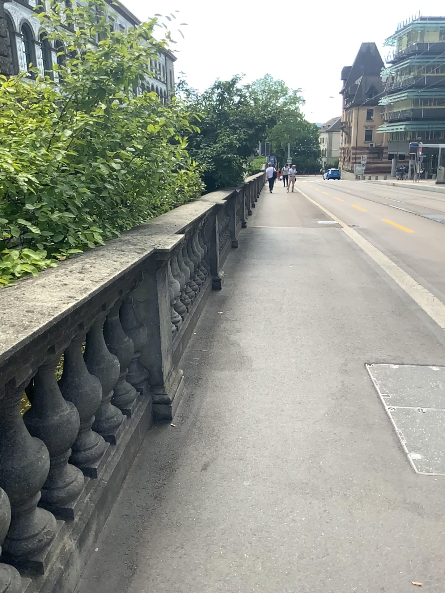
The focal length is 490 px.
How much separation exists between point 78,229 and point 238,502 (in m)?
1.52

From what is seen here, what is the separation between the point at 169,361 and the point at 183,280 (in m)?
1.09

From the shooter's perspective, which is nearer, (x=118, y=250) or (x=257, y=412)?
(x=118, y=250)

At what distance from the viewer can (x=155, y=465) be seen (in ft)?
8.14

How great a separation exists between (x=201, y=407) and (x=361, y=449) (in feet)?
3.26

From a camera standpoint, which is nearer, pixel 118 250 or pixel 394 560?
pixel 394 560

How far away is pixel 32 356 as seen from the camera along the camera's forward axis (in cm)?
129

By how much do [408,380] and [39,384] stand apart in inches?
104

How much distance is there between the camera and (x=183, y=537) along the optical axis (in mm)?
1992

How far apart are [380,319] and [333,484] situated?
2.56 metres

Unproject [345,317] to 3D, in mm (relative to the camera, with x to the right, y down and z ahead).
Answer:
(1185, 262, 4715)

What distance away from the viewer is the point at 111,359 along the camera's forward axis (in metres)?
2.32

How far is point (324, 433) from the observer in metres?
2.79

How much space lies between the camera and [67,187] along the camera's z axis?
262 centimetres

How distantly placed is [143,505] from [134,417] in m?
0.44

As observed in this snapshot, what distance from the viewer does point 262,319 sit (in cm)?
473

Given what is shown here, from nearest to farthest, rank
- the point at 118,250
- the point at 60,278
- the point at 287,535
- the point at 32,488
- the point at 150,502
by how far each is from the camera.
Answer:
the point at 32,488
the point at 60,278
the point at 287,535
the point at 150,502
the point at 118,250

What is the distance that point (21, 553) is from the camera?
1521 millimetres

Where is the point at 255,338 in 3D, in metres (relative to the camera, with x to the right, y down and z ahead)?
(0.29, 0.42, 4.28)

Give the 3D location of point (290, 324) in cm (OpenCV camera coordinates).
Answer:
(63, 32, 459)

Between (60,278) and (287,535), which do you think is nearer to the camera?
(60,278)

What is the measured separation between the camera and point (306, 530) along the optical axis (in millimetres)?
2035

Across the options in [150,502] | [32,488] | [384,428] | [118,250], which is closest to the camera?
[32,488]
